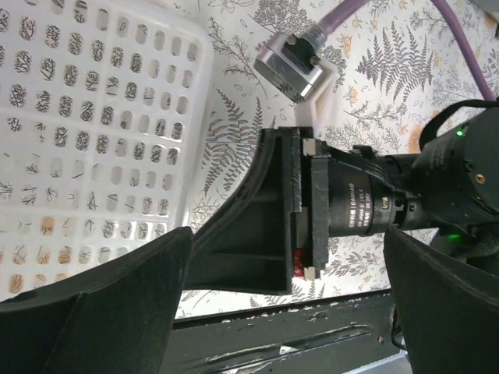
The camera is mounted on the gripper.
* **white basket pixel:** <79, 117>
